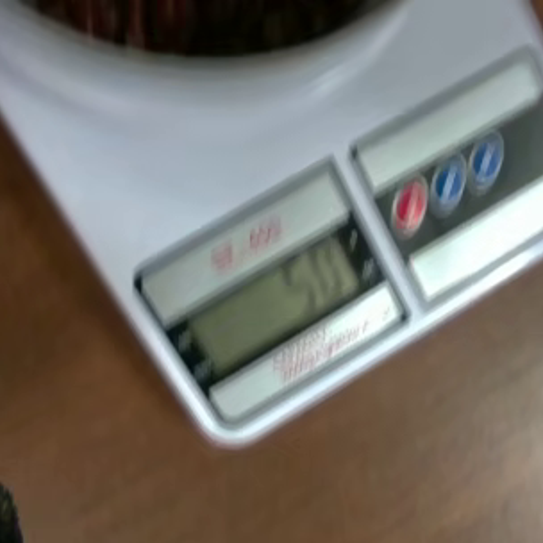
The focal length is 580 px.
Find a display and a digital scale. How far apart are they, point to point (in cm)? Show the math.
Display: pixel (309, 284), depth ≈ 17.6 cm
Digital scale: pixel (309, 190), depth ≈ 17.1 cm
Difference across the image ≈ 2.7 cm
Depth difference = 17.6 - 17.1 = 0.5 cm
Straight-line distance = √(difference across the image² + depth difference²) = √(2.7² + 0.5²) = 2.7 cm
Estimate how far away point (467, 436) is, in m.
0.21
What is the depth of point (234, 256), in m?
0.17
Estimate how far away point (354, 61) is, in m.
0.16
